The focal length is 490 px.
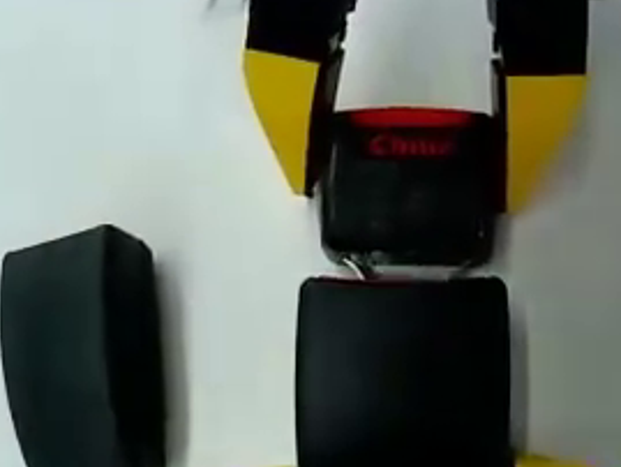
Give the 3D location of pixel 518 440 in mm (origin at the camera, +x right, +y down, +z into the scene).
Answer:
(54, 57, 116)

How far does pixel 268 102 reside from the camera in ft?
0.418

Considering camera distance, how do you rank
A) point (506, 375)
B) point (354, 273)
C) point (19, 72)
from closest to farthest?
point (506, 375) < point (354, 273) < point (19, 72)

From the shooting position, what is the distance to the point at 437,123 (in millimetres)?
125

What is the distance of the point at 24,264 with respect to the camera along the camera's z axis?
0.134 meters

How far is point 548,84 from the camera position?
0.343ft

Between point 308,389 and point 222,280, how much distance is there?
0.058 metres

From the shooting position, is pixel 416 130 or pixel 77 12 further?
pixel 77 12

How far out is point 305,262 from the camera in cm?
14.8

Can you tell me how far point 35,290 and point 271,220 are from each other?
0.078m

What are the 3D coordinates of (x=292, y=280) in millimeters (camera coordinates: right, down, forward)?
(-6, 14, 147)

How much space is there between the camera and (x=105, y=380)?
4.73 inches

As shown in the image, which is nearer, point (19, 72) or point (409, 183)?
point (409, 183)

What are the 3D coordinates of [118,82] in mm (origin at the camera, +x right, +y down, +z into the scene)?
(-87, -65, 198)

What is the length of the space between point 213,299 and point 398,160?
71 millimetres

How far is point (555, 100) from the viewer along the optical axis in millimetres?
107

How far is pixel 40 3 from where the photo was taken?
0.816 ft

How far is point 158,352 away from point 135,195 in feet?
0.194

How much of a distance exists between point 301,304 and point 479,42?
0.123 m

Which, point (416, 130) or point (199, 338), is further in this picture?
point (199, 338)

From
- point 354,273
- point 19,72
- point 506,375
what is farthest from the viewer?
point 19,72

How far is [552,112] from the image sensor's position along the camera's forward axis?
0.109 metres

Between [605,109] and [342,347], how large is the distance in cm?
12.6
